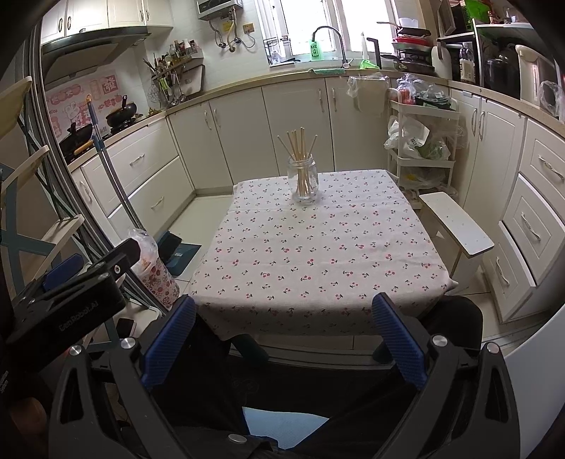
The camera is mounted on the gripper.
In the actual world, the spot at pixel (180, 124) is how far from the spot at pixel (151, 113)? Roughly is fine. Reply in plain English. -> The Euclidean distance from the spot at pixel (180, 124) to the spot at pixel (151, 113) measures 70 centimeters.
What's the distance from my viewpoint to the spot at pixel (151, 113)? Roughly is fine. Reply in plain English. -> The camera's distance to the spot at pixel (151, 113) comes out to 156 centimeters.
Check which of the spot at pixel (180, 124) and the spot at pixel (110, 274) is farther from the camera. Reply in plain English. -> Between the spot at pixel (180, 124) and the spot at pixel (110, 274), the object deeper in the scene is the spot at pixel (180, 124).
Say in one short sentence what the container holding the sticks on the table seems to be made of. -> It seems to be made of clear glass.
In this image, which is closer: the spot at pixel (232, 53) or the white stool at (455, 226)? Reply in plain English. -> Weighing the spot at pixel (232, 53) against the white stool at (455, 226) for camera distance, the nearer is the white stool at (455, 226).
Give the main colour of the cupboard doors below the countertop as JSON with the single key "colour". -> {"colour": "white"}
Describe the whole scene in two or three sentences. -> This is a kitchen with a cloth-covered table in the middle, surrounded by cabinets and a countertop. A window sits above the sink at the back, pans rest on a cooking area on the left, and a shelf cart with bags stands on the right. Black gripper parts with blue pads are visible in the foreground.
